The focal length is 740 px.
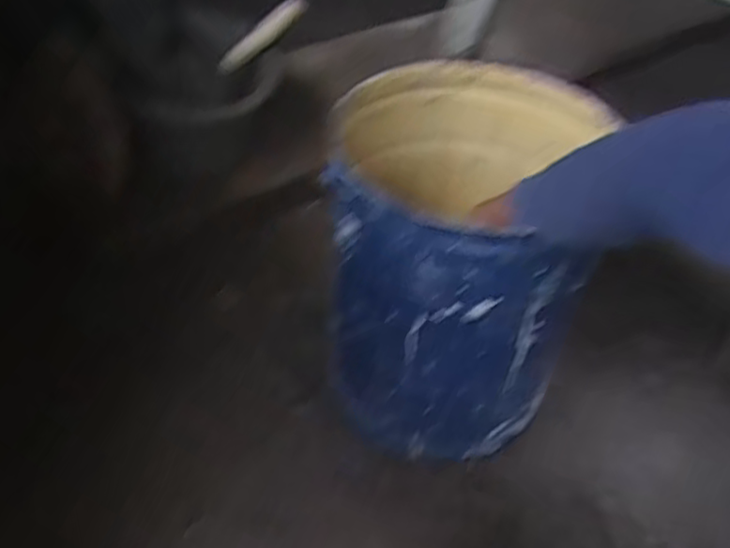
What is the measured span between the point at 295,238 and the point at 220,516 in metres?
0.558

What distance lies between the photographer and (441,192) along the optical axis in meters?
0.927

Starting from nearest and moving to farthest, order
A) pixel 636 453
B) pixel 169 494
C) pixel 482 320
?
pixel 482 320 < pixel 169 494 < pixel 636 453

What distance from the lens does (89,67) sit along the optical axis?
1126 mm

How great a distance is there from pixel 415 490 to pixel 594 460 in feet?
0.896

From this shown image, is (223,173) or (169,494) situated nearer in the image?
(169,494)

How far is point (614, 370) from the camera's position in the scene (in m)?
0.951

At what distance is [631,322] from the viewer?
1055mm

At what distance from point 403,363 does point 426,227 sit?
0.195 m

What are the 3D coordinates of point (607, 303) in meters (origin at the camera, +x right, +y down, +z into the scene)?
(0.341, 0.042, 1.033)

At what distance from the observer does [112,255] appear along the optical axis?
3.486 ft

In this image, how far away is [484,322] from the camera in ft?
2.238

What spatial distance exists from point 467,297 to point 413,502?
0.269 m

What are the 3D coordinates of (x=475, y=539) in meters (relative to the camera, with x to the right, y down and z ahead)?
(0.118, 0.285, 0.790)

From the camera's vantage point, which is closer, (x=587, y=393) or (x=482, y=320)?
(x=482, y=320)

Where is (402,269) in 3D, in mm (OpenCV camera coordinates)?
(33, -4, 653)

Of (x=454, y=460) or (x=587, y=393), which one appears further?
(x=587, y=393)

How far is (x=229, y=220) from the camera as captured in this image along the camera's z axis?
1.204 metres

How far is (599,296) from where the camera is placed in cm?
102.8

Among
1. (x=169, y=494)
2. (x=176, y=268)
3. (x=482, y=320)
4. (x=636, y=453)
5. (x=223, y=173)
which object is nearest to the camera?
(x=482, y=320)

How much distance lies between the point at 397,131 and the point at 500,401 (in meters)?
0.323

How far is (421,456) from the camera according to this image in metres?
0.823

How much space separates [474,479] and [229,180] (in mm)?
597
